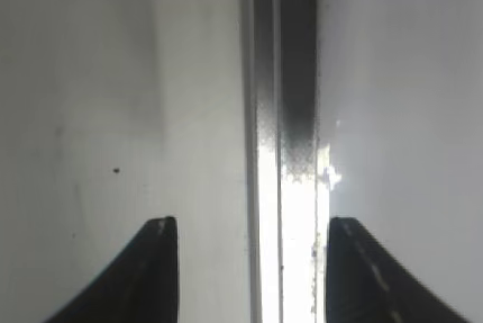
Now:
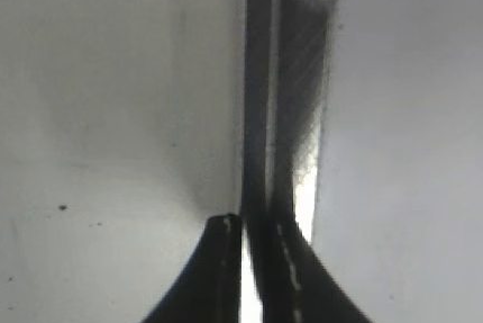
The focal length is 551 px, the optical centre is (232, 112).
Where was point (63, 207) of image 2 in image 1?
[116, 170]
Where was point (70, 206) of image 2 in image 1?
[121, 170]
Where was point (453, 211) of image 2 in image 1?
[435, 168]
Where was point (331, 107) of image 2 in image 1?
[327, 81]
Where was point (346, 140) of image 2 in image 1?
[341, 108]
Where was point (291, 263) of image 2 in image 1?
on the gripper
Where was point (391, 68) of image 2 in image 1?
[372, 47]
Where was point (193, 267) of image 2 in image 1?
on the gripper
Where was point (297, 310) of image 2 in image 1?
on the gripper
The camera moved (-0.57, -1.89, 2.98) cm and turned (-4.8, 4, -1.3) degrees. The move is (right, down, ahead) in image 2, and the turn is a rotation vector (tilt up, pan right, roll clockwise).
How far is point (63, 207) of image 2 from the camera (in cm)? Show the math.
Same point in image 1: (116, 170)
Lens distortion: small
Corrected for the turn = (116, 170) rotated by (4.8, -4, 1.3) degrees = (75, 121)
Parallax in y = 121 - 207 = -86 px
Pixels from centre = 121 - 112 = 9 px
Depth = (focal length * move down - pixels from centre * move ahead) / parallax = (551 * (-1.89) - 9 * 2.98) / (-86) = (-1041.39 - 26.82) / (-86) = -1068.21 / (-86) = 12.4 cm
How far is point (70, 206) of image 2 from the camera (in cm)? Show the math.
Same point in image 1: (121, 170)
Lens distortion: small
Corrected for the turn = (121, 170) rotated by (4.8, -4, 1.3) degrees = (80, 121)
Parallax in y = 121 - 206 = -85 px
Pixels from centre = 121 - 112 = 9 px
Depth = (focal length * move down - pixels from centre * move ahead) / parallax = (551 * (-1.89) - 9 * 2.98) / (-85) = (-1041.39 - 26.82) / (-85) = -1068.21 / (-85) = 12.6 cm
